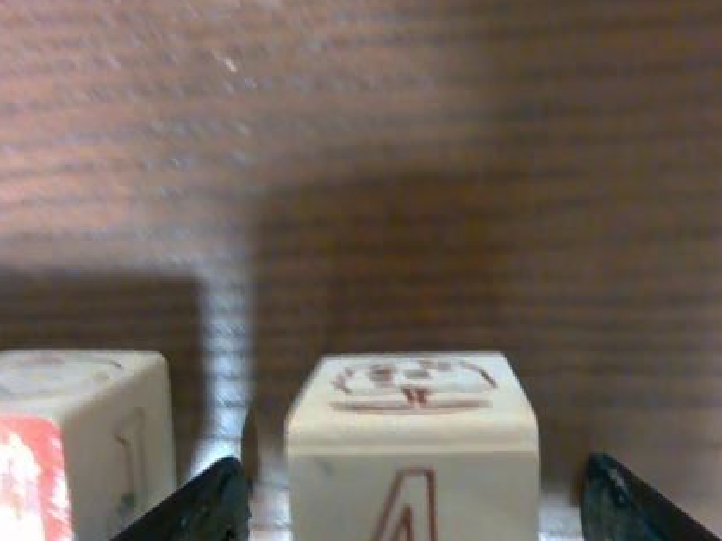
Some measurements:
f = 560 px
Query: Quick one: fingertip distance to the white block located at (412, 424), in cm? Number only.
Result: 3.2
